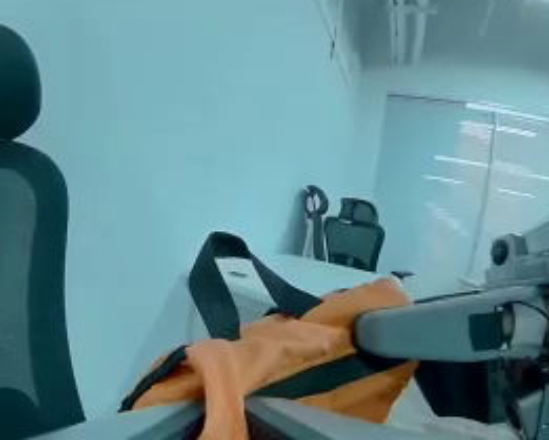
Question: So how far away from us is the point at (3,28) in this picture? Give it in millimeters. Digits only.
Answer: 276

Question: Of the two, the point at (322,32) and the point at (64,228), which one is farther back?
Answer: point at (322,32)

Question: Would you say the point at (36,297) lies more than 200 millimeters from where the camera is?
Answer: Yes.

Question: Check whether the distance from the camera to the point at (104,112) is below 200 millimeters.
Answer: No.

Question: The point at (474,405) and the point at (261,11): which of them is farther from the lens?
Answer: point at (261,11)

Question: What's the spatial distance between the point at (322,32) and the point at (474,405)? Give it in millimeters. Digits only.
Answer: 2227

